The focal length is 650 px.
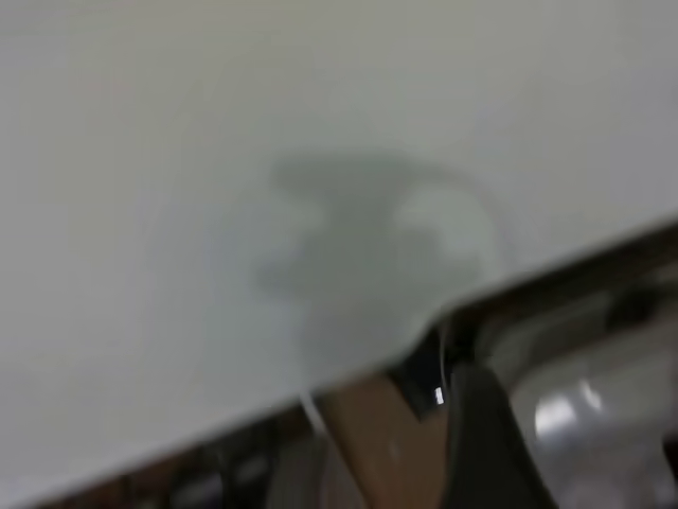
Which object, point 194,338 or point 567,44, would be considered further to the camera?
point 194,338

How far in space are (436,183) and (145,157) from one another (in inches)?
8.59

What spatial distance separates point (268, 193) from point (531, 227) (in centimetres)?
19.7

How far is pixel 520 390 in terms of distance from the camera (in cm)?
47.6

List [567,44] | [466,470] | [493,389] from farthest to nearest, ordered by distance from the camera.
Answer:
1. [567,44]
2. [493,389]
3. [466,470]

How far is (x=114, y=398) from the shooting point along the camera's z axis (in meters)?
0.514

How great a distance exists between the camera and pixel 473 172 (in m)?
0.479

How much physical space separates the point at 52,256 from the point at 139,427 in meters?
0.150

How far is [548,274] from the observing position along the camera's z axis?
19.18 inches

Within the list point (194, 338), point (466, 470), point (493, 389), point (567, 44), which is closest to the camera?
point (466, 470)

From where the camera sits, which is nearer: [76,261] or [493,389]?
[493,389]

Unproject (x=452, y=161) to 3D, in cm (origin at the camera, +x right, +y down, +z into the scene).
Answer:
(7.9, -7.4, 47.8)

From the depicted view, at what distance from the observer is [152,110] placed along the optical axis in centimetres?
48.3

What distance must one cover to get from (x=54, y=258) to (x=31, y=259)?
0.059 ft

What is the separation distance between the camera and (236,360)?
1.659 feet

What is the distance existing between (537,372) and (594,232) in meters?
0.111

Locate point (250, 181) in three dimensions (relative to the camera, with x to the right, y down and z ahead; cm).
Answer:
(-7.2, -6.0, 48.7)

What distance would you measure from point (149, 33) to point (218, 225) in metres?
0.147

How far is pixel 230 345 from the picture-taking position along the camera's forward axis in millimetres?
504

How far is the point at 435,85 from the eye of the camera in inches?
18.59

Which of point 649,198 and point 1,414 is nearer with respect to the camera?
point 649,198

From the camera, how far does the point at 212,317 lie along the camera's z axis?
0.502 meters

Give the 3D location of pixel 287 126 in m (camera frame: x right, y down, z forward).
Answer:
(-0.043, -0.100, 0.480)
